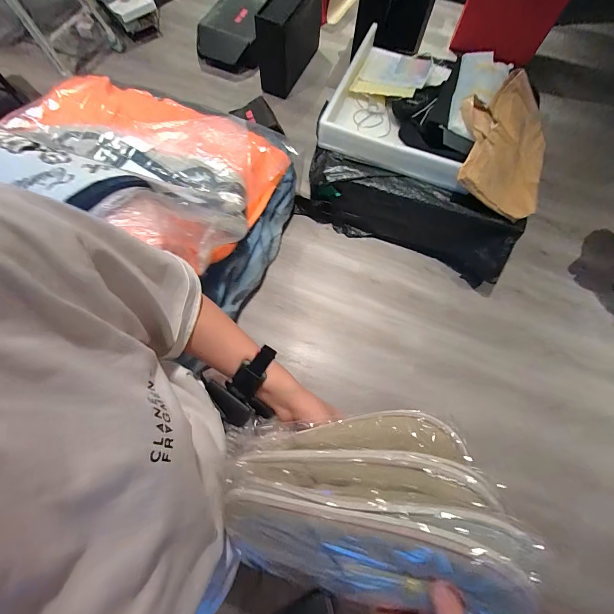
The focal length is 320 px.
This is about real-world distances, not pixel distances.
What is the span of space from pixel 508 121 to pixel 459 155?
230 mm

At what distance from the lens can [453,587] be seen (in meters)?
0.238

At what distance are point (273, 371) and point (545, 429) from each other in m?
1.497

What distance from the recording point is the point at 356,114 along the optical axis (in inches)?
57.28

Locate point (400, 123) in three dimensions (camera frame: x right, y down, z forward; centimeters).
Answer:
(41.1, -80.3, 138.4)

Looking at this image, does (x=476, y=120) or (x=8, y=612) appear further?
(x=476, y=120)

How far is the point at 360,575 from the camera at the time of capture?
10.36 inches

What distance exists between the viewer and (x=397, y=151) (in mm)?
1284

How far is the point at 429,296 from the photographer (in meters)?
1.530

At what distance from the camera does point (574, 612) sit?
1111mm

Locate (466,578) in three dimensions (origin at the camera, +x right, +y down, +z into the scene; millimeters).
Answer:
(114, 194, 227)

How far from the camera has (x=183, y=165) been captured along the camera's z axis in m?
1.148

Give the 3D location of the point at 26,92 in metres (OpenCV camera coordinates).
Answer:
(-1.739, -1.326, 1.960)

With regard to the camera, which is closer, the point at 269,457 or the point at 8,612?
the point at 8,612

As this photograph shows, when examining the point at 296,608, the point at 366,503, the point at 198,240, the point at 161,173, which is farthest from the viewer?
the point at 161,173

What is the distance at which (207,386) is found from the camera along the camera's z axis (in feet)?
1.357

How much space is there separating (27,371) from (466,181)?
1382 millimetres

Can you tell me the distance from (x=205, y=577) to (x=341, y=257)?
1419 mm

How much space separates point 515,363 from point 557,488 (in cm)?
51.0

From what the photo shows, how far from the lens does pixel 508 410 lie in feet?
4.548

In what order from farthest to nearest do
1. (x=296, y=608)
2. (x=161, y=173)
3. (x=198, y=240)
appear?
1. (x=161, y=173)
2. (x=198, y=240)
3. (x=296, y=608)

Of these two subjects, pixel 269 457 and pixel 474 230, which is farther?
pixel 474 230

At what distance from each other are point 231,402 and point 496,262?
142.4 centimetres
